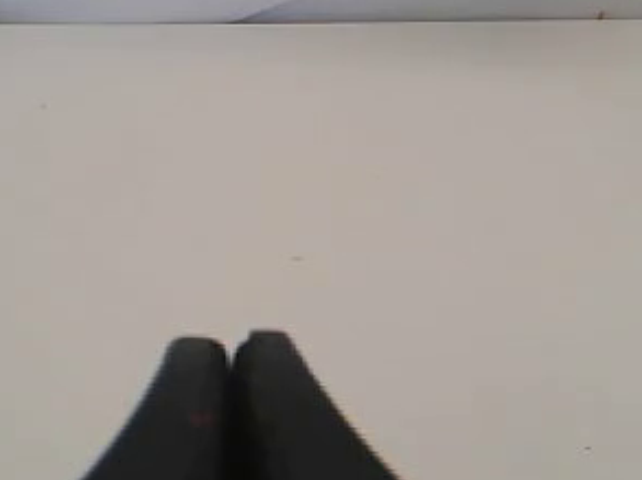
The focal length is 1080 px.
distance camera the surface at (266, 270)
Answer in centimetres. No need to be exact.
47 cm
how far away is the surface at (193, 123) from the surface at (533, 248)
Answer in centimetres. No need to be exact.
19 cm
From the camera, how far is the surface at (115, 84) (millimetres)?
604 mm
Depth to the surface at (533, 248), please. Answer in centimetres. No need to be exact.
50 cm
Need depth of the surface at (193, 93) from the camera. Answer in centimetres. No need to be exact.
60 cm
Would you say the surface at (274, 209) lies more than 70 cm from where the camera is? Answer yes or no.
No
